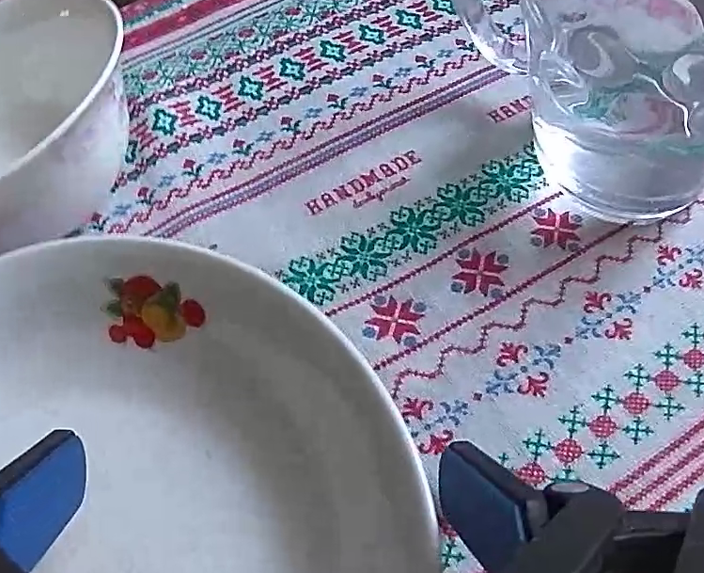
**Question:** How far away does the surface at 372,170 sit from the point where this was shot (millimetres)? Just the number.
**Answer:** 226

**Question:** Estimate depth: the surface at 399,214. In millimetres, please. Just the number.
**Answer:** 214

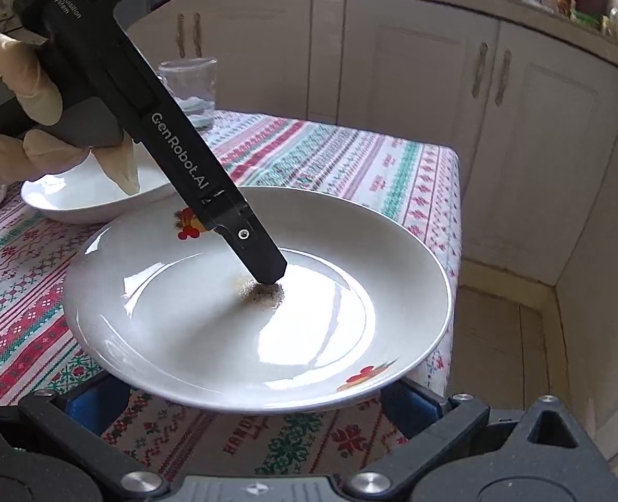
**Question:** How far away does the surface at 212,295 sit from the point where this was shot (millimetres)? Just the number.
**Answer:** 167

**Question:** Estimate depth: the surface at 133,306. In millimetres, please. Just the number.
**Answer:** 153

